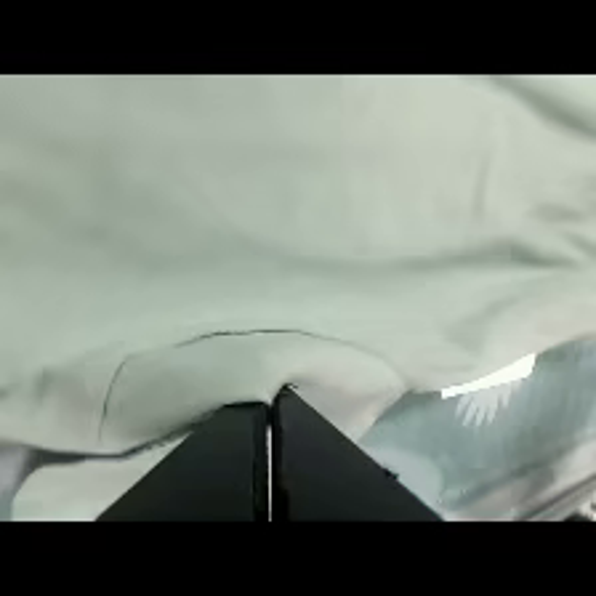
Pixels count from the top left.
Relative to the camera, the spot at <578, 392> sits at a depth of 23 inches.
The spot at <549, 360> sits 21 inches from the camera.
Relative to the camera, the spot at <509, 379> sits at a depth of 19 inches.
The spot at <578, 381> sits 23 inches from the camera.
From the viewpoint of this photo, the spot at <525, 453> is 22 inches away.
